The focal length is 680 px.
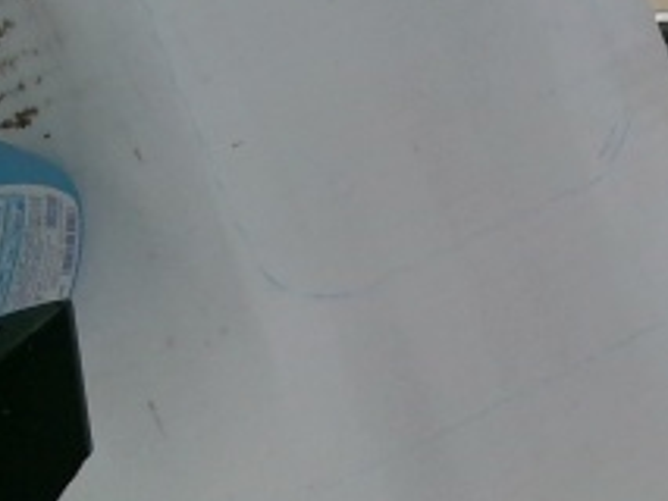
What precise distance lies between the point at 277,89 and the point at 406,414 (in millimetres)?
147

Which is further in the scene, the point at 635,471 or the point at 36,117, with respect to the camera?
the point at 635,471

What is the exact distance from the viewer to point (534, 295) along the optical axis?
0.29 meters

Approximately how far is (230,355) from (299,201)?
7.0 cm

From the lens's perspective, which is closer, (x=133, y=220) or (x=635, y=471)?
(x=133, y=220)

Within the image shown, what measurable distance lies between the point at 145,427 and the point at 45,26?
0.540 ft

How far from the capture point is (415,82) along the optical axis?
0.29 meters

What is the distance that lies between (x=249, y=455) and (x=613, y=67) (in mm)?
229

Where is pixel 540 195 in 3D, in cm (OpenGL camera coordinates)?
(9.0, 2.3, -29.4)

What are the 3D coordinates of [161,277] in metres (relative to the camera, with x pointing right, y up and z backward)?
(-0.070, -0.011, -0.279)

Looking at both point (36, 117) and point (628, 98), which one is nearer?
point (36, 117)

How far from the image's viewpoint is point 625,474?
0.30 meters

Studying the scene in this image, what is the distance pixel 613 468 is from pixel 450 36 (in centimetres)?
20.3

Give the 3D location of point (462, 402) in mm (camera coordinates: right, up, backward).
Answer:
(56, -66, -291)

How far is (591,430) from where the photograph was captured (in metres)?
0.30

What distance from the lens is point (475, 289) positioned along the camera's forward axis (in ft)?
0.96

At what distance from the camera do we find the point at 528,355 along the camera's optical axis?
0.963ft

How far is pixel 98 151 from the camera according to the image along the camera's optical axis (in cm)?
27.6

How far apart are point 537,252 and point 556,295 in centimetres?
2.1

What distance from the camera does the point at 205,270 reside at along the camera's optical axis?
0.28 metres

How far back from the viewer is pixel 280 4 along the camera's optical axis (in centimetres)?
28.2
